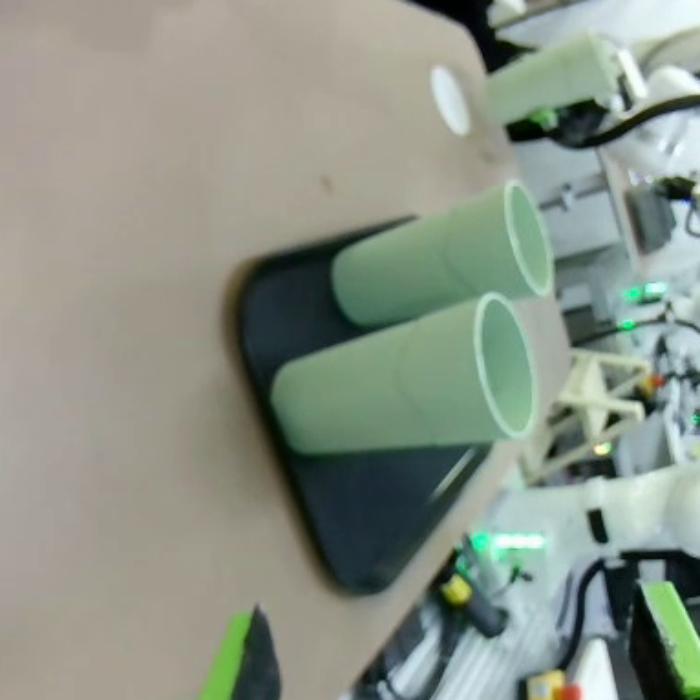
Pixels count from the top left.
1. How broad is the cup @ <443, 379>?
~7.2 centimetres
2. Guess the length of the cup @ <443, 379>.
~17.0 centimetres
3. Please report the distance between the lens and the cup @ <443, 379>.
~36.7 centimetres
